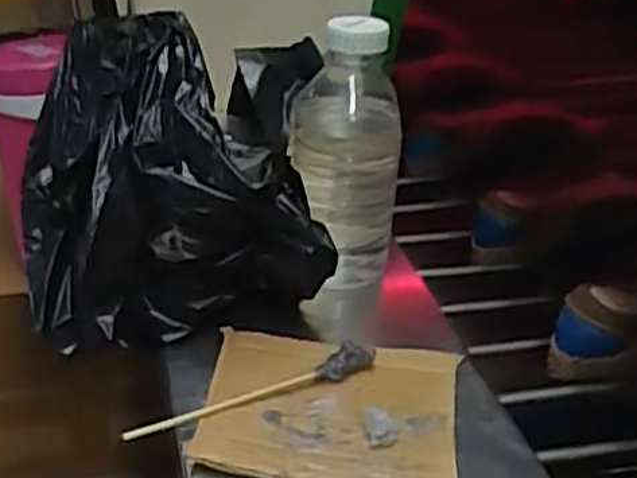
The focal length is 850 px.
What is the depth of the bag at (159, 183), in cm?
66.4
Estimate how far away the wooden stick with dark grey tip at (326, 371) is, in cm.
60.5
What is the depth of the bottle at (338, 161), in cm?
74.8
